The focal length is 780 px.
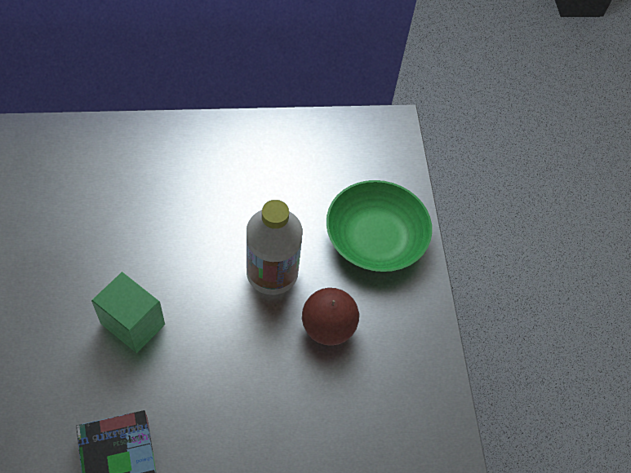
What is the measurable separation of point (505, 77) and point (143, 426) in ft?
5.299

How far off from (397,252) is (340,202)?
0.096m

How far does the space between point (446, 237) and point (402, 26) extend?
774mm

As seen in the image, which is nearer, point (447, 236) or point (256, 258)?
point (256, 258)

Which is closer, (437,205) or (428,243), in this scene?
(428,243)

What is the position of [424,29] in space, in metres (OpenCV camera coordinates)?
(0.308, -0.583, 2.209)

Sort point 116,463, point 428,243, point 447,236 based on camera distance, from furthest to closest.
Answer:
1. point 447,236
2. point 428,243
3. point 116,463

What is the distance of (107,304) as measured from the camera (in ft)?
2.823

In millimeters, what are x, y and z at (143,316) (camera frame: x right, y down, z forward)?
(-188, 87, 857)

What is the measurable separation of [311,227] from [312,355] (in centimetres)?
17.5

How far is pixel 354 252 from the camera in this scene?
0.984 m

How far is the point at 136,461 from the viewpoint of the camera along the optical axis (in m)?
0.813

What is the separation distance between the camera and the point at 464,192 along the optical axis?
193.4 centimetres

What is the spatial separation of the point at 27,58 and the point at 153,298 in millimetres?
520

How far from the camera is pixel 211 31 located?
1159 mm

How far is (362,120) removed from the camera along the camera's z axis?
1.100m

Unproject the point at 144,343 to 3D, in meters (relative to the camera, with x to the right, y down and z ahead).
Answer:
(-0.197, 0.124, 0.904)

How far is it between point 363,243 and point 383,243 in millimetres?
25

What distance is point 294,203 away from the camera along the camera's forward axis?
102.2cm

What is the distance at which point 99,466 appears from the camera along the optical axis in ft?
2.649

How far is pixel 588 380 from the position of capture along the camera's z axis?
1706 mm

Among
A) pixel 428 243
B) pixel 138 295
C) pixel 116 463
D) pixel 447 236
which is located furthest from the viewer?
pixel 447 236
